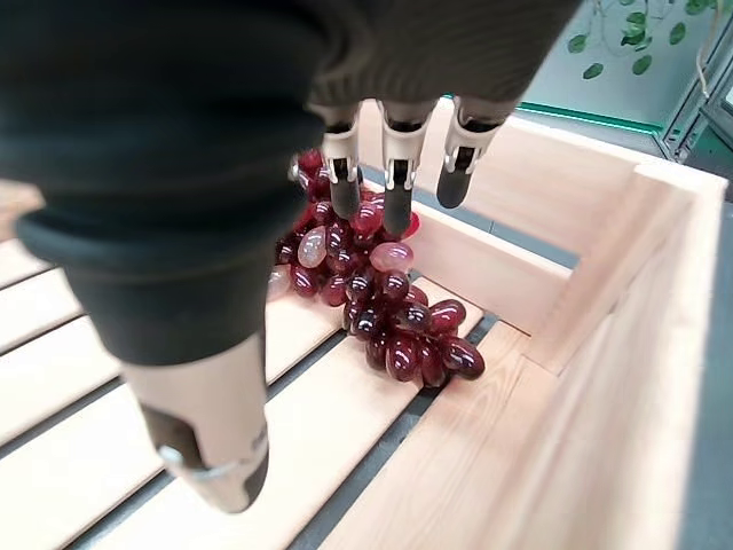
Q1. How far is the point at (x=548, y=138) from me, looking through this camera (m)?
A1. 0.209 m

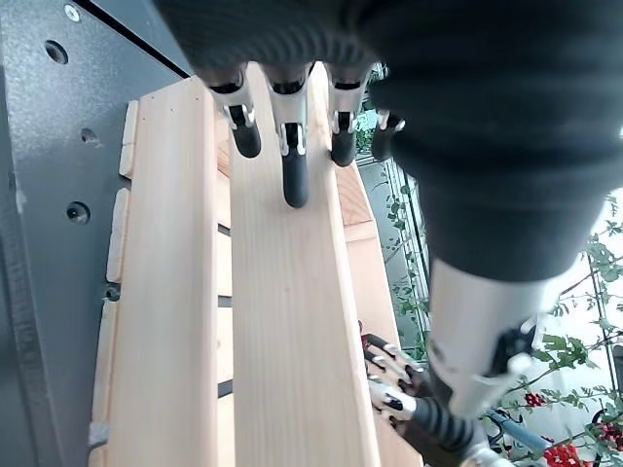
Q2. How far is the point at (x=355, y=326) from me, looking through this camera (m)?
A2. 0.141 m

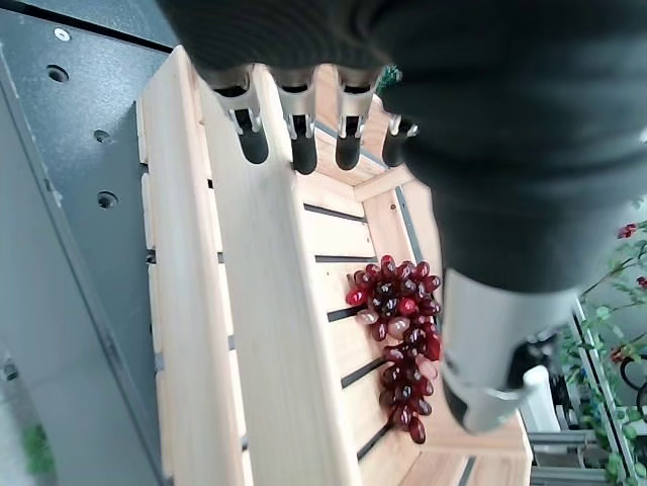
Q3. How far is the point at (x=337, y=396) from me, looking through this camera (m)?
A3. 0.138 m

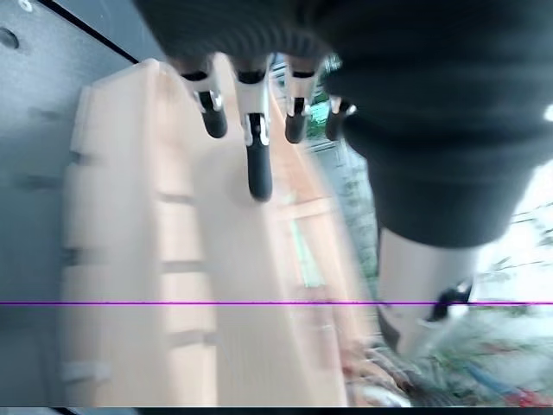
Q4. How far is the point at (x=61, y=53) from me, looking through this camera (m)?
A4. 0.202 m

